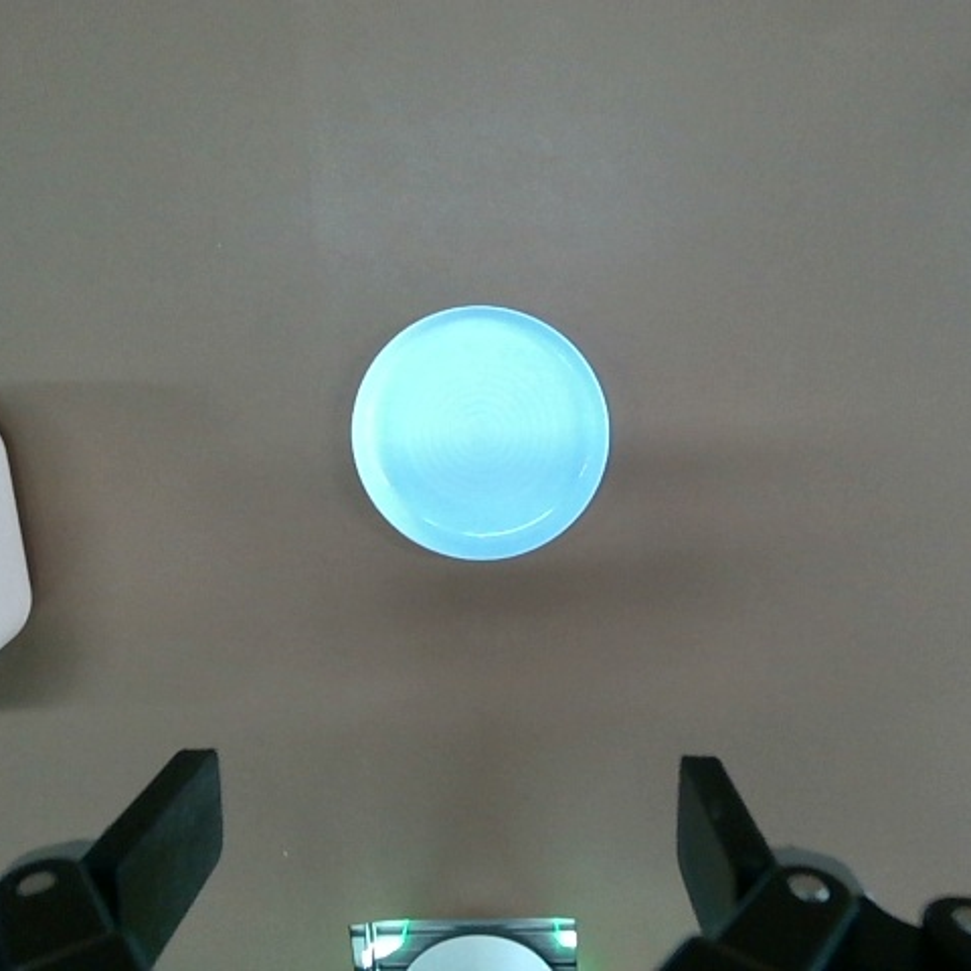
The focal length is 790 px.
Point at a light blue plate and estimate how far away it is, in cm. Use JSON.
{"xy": [480, 431], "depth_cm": 57.5}
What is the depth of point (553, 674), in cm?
62.6
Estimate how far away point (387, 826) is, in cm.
65.8
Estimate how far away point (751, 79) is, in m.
0.525
